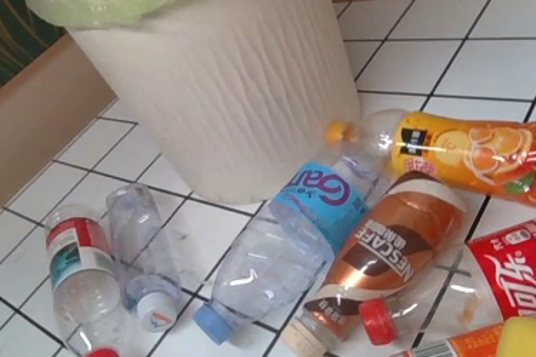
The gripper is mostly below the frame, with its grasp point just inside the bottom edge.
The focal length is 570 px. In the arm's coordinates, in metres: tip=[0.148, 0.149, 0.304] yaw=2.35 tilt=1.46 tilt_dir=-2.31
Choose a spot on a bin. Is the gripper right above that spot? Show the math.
Bin: pixel (200, 12)
Spot straight below the gripper: below the picture
Offset right in the picture: about -0.037 m
Offset up in the picture: about 0.360 m
Picture right, in the arm's axes = (cos(yaw), sin(yaw)) = (cos(2.35), sin(2.35)) = (-0.703, 0.711)
Picture up, in the arm's axes = (-sin(yaw), cos(yaw)) = (-0.711, -0.703)
Move = offset right * picture right + offset up * picture up = -0.037 * (-0.703, 0.711) + 0.360 * (-0.711, -0.703) = (-0.230, -0.279) m
Target = tip + move = (0.148, 0.149) + (-0.230, -0.279) = (-0.082, -0.130) m
Length of the move = sqrt((-0.230)^2 + (-0.279)^2) = 0.362 m
Lined up (within 0.02 m)? 0.362 >= 0.02, so no
